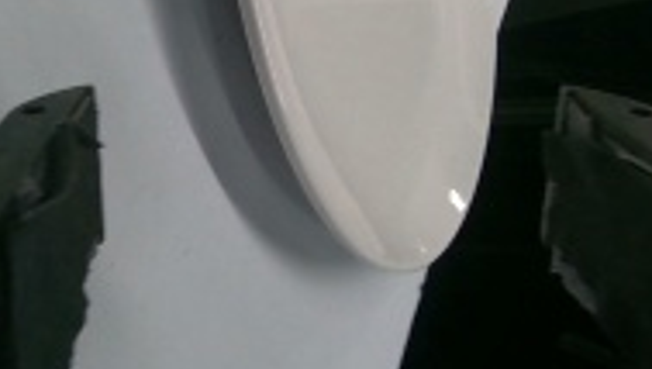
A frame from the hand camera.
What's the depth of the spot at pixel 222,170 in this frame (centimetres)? roughly 16.3 centimetres
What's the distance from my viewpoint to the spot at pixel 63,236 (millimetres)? roughly 77 millimetres
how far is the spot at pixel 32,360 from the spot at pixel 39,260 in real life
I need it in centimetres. roughly 0.9 centimetres
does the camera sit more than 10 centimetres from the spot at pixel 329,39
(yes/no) yes
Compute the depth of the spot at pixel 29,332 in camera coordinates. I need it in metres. roughly 0.069 metres
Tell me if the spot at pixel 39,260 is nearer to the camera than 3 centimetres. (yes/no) no
